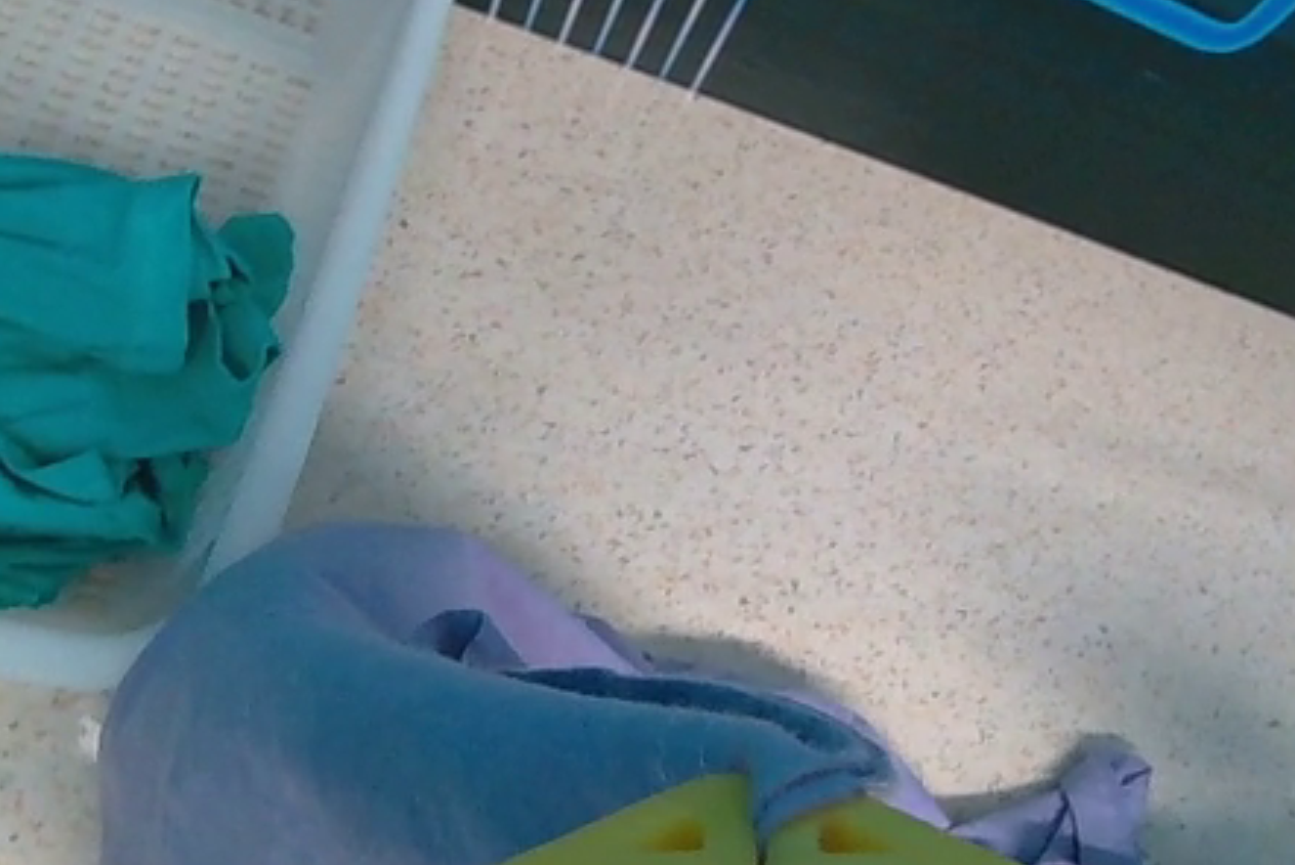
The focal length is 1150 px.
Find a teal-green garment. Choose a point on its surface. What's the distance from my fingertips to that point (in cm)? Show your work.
Where the fingertips would meet: at (762, 840), depth ≈ 9.3 cm
Teal-green garment: at (16, 367), depth ≈ 33.5 cm
Ahead = object depth - fingertip depth = 33.5 - 9.3 = 24.2 cm
Right of the fingertips ≈ -21.8 cm
Down from the fingertips ≈ -5.0 cm
Total distance = √(ahead² + right² + down²) = √(24.2² + (-21.8)² + (-5.0)²) = 33.0 cm
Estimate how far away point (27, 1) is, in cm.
46.5
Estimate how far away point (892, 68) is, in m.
0.590
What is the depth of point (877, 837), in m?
0.079
